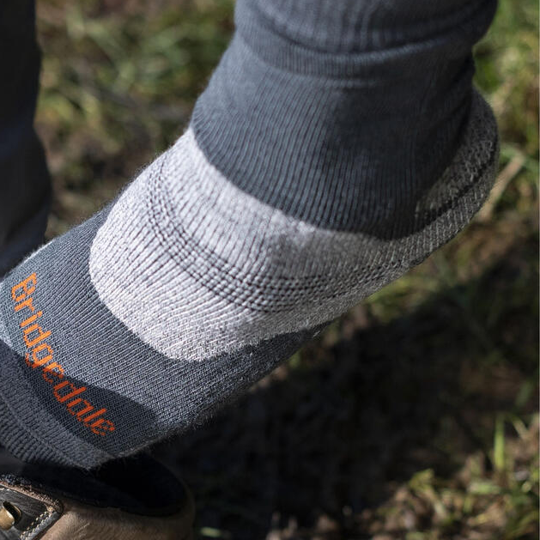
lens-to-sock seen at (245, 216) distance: 20.1 inches.
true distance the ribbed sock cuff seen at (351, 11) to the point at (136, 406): 8.7 inches.
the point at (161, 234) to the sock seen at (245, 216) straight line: 1.7 inches.
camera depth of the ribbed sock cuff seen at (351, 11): 18.3 inches.
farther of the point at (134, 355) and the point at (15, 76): The point at (15, 76).
